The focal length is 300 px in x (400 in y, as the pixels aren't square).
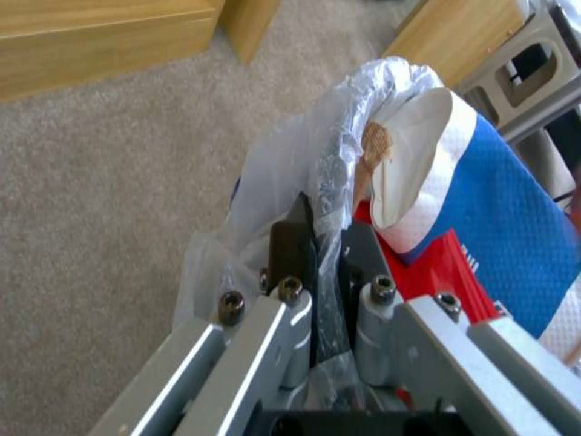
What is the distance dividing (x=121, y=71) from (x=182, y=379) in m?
0.563

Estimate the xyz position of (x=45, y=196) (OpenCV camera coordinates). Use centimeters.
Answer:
(-32.9, -2.1, 39.5)

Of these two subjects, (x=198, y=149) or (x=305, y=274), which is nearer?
(x=305, y=274)

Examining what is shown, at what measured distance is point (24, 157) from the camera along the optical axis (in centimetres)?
39.6

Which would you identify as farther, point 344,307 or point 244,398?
point 344,307

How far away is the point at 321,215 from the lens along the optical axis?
0.113 metres

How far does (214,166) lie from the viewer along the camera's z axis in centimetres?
57.2

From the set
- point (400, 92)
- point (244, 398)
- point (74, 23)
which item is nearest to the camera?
point (244, 398)

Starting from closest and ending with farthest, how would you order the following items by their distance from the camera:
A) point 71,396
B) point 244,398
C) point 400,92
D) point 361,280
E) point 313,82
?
point 244,398 < point 361,280 < point 400,92 < point 71,396 < point 313,82

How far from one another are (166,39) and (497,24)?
998 mm

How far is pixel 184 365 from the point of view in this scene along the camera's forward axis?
7.3 centimetres

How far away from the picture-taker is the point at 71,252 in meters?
0.392

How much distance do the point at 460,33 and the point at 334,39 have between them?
0.425 meters

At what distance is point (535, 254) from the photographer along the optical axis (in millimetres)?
161

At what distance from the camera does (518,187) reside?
16.2cm

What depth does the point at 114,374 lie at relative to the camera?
382 millimetres

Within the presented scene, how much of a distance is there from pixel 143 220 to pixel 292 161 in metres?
0.393

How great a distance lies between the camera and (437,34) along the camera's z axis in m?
1.025

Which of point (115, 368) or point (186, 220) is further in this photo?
point (186, 220)

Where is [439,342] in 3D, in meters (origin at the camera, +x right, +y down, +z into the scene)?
(0.036, 0.022, 0.069)

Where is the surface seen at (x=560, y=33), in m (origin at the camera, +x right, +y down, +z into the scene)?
(1.408, -0.714, 1.512)

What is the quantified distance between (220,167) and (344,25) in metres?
0.771

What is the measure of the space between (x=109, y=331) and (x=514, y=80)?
221.3cm
